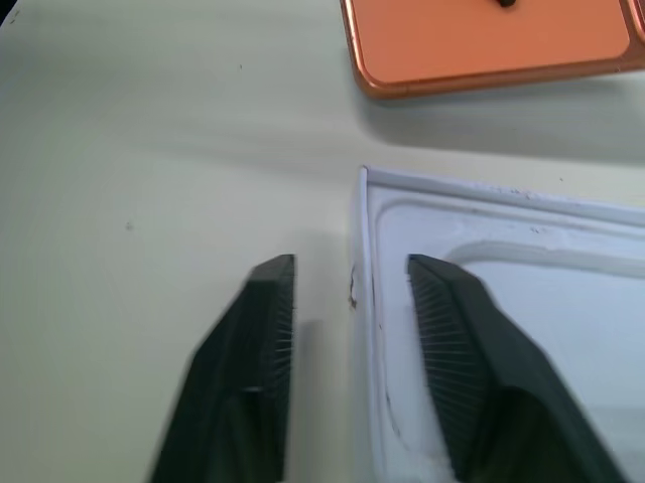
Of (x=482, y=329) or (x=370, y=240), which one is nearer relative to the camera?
(x=482, y=329)

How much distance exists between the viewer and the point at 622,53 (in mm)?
158

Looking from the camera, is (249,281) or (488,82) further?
(488,82)

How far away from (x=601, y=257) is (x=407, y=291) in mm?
72

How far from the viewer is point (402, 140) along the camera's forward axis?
0.170m

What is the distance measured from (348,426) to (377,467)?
1.2cm

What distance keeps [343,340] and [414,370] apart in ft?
0.065

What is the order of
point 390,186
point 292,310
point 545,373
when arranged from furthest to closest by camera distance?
point 390,186 > point 292,310 > point 545,373

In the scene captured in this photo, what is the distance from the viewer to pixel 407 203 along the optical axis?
0.120 m

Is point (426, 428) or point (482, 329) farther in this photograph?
point (426, 428)

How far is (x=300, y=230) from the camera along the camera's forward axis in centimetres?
13.0

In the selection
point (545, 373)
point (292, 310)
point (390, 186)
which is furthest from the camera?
point (390, 186)

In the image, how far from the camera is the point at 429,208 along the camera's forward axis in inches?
4.75

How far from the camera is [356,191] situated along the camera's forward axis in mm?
126

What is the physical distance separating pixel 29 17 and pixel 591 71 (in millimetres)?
244

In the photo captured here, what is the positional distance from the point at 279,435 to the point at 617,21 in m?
0.202

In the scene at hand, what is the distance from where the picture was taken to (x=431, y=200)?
4.75 inches

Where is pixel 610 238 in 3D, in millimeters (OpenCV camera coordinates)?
(97, -1, 130)

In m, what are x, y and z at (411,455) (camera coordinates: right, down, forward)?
(0.021, 0.047, 0.087)

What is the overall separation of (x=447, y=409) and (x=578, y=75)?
0.501 feet

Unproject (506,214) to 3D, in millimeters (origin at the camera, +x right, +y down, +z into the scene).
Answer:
(59, -8, 123)

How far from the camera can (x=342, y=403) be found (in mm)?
95

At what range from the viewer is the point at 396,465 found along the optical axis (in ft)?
0.279
